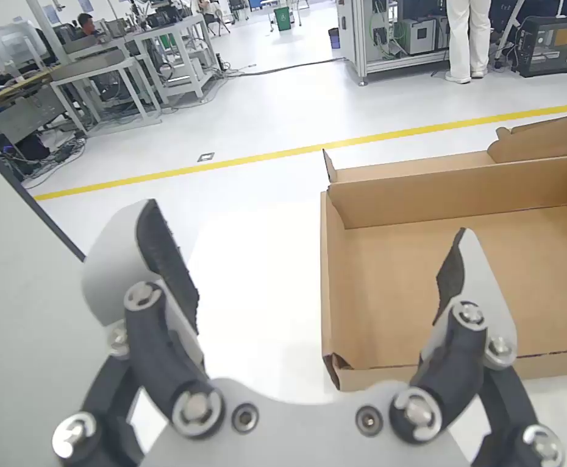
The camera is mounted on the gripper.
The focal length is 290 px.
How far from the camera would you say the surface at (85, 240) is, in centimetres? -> ~189.3 centimetres
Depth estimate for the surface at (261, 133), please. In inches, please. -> ~95.8 inches
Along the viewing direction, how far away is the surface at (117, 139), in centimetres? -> ~306.4 centimetres
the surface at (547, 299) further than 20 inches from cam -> no
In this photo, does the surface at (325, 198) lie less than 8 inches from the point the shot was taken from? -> no
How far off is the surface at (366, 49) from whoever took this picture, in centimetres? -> ~261.7 centimetres
